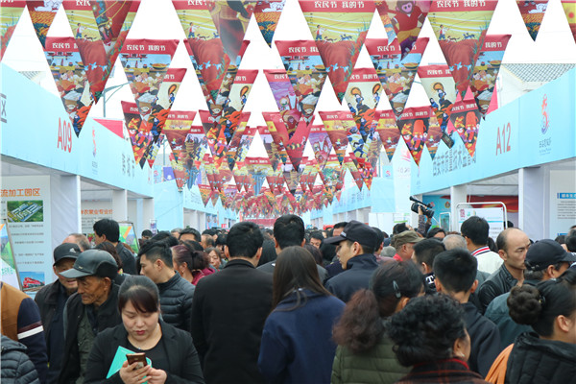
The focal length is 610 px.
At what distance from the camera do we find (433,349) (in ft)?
7.04

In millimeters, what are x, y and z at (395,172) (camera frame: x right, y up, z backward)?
(4673, 859, -26594)

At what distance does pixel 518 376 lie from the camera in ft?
8.79

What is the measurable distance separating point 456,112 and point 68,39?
25.2ft

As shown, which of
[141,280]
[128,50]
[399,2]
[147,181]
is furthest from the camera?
[147,181]

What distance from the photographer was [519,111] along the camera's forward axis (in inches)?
517

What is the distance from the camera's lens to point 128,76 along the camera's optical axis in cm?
1021

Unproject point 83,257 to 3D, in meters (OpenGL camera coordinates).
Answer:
(-1.31, -0.42, -3.90)

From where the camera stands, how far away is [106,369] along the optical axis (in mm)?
3184

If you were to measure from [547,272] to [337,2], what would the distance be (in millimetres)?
5661

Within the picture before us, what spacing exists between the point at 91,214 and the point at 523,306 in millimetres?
17438

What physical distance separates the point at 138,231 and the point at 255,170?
5884 millimetres

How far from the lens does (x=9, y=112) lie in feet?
28.2

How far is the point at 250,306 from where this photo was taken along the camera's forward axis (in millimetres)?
3938

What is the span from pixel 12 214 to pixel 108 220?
4687mm

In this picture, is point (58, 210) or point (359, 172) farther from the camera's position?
point (359, 172)

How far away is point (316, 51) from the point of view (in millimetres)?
10172

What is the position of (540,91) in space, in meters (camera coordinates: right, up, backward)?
(4.96, 1.98, -12.00)

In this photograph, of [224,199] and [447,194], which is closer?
[447,194]

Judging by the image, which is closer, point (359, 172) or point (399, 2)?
point (399, 2)

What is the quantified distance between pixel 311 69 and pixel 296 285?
280 inches

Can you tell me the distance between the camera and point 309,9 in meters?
8.70

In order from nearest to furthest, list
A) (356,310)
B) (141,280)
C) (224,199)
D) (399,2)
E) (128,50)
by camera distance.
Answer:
(356,310), (141,280), (399,2), (128,50), (224,199)
